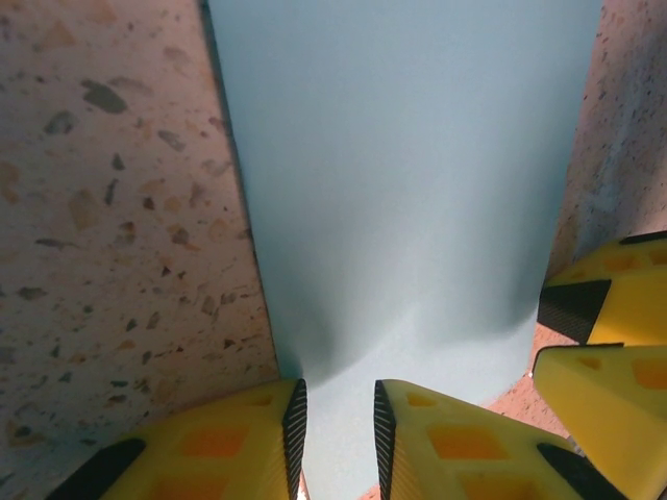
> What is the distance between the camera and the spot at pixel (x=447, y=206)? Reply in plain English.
The camera sees the spot at pixel (x=447, y=206) at a depth of 0.097 m.
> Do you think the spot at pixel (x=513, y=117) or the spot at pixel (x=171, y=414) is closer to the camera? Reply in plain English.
Looking at the spot at pixel (x=513, y=117) and the spot at pixel (x=171, y=414), what sits nearer the lens is the spot at pixel (x=171, y=414).
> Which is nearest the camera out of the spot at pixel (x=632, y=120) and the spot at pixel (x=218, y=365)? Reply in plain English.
Depth-wise, of the spot at pixel (x=632, y=120) and the spot at pixel (x=218, y=365), the nearer is the spot at pixel (x=218, y=365).
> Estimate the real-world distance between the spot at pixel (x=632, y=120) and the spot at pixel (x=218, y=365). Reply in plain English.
The distance separating the spot at pixel (x=632, y=120) and the spot at pixel (x=218, y=365) is roughly 0.150 m.
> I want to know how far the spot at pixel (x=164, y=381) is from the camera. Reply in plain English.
The z-distance from the camera to the spot at pixel (x=164, y=381) is 0.072 m.
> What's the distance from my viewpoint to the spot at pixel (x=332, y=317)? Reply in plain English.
The distance from the camera to the spot at pixel (x=332, y=317) is 0.090 m.
